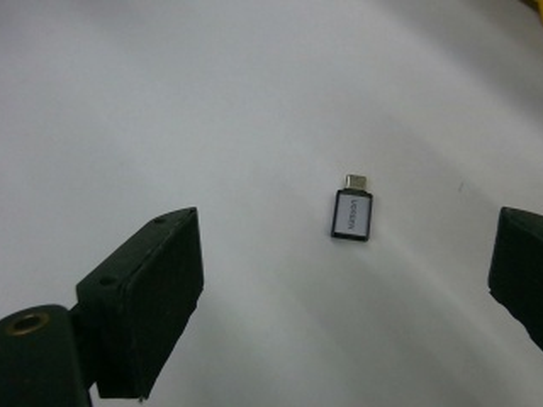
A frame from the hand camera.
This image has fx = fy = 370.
The small black usb adapter @ (352, 209) is approximately 13 millimeters in width.
